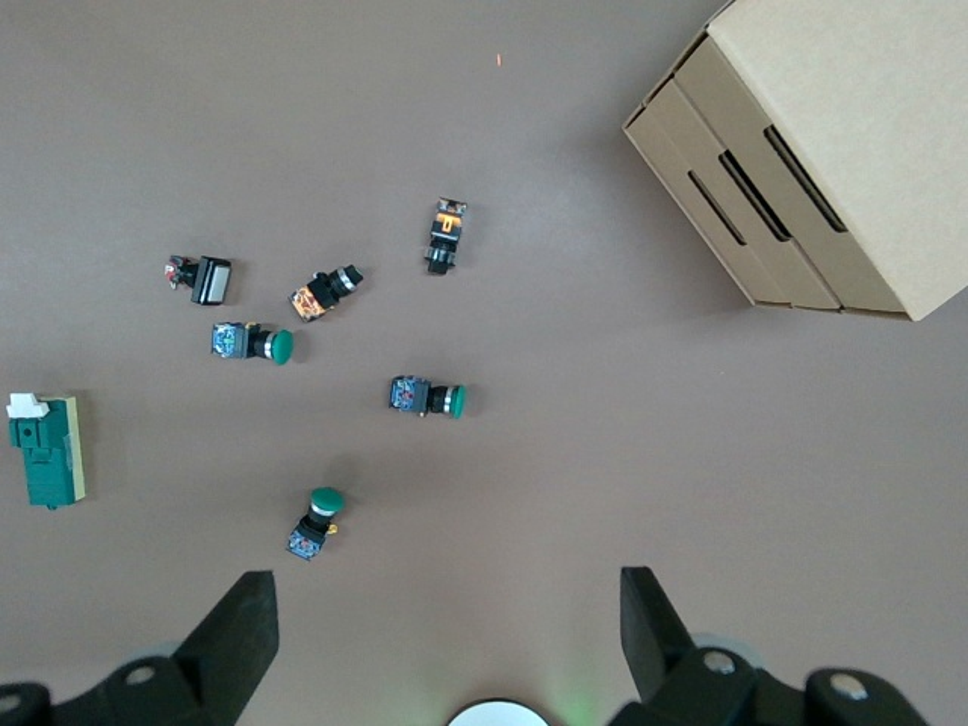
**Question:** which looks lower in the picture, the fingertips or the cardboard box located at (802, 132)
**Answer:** the fingertips

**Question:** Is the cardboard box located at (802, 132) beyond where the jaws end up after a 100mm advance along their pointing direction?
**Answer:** yes

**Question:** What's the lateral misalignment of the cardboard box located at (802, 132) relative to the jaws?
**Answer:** right 216mm

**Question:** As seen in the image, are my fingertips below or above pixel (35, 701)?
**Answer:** above

